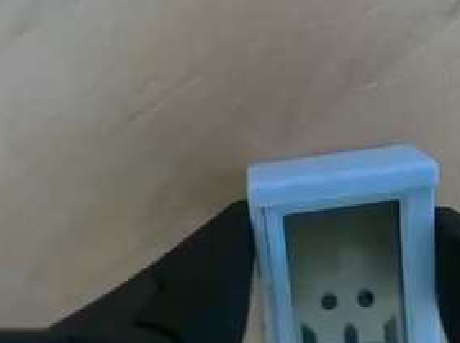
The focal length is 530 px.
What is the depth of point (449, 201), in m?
0.113
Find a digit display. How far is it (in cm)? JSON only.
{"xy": [341, 239], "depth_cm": 10.0}
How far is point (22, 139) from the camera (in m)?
0.100
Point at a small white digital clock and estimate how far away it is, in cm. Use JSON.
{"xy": [341, 206], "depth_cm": 9.6}
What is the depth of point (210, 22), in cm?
10.0
